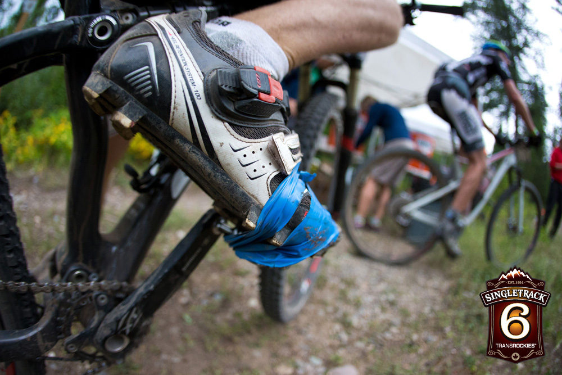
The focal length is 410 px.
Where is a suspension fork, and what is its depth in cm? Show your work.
Pixel: (347, 134)
Edge pixels: (335, 218), (356, 55)
Span in the image = √((356 − 335)² + (218 − 55)²) = 164 px
Real span ≈ 46.8 cm
Distance = focal length × real span ÷ span in the image = 410 × 46.8 ÷ 164 = 117.0 cm
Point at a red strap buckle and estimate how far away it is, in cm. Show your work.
Pixel: (272, 86)
Edge pixels: (262, 67), (275, 102)
Span in the image = √((275 − 262)² + (102 − 67)²) = 37 px
Real span ≈ 4.4 cm
Distance = focal length × real span ÷ span in the image = 410 × 4.4 ÷ 37 = 48.8 cm
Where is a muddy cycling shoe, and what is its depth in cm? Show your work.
Pixel: (202, 113)
Edge pixels: (119, 39), (332, 230)
Span in the image = √((332 − 119)² + (230 − 39)²) = 286 px
Real span ≈ 33.4 cm
Distance = focal length × real span ÷ span in the image = 410 × 33.4 ÷ 286 = 47.9 cm
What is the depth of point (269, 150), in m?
0.512
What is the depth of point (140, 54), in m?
0.465
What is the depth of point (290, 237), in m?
0.519
